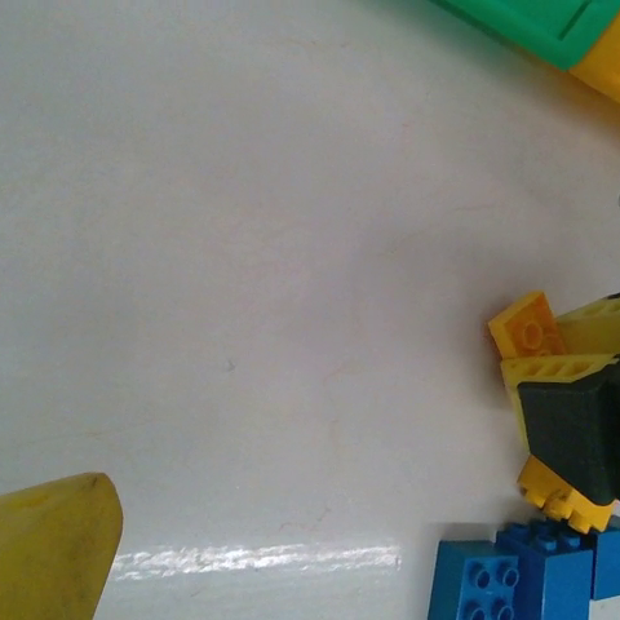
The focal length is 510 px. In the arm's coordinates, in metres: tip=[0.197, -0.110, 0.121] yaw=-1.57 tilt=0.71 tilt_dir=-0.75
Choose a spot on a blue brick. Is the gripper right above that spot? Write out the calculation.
Blue brick: at (475, 578)
Going straight down, the gripper lands at: (223, 417)
Gap right in the picture ≈ 0.101 m
Gap up in the picture ≈ -0.074 m
Picture right, in the arm's axes = (cos(yaw), sin(yaw)) = (cos(-1.57), sin(-1.57)) = (0.001, -1.000)
Picture up, in the arm's axes = (-sin(yaw), cos(yaw)) = (1.000, 0.001)
Move = gap right * picture right + gap up * picture up = 0.101 * (0.001, -1.000) + (-0.074) * (1.000, 0.001) = (-0.074, -0.101) m
Goal = tip + move = (0.197, -0.110) + (-0.074, -0.101) = (0.123, -0.211) m
Length of the move = sqrt((-0.074)^2 + (-0.101)^2) = 0.125 m
Lined up (within 0.02 m)? 0.125 >= 0.02, so no
